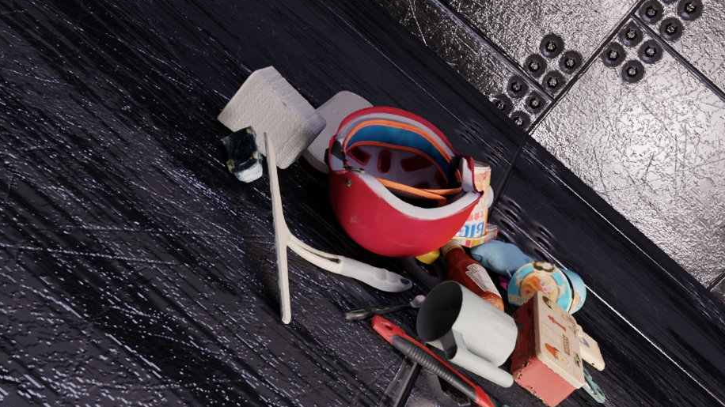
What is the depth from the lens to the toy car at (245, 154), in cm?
92.1
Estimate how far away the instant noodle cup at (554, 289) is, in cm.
122.6
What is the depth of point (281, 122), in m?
0.975
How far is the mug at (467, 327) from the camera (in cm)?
90.0
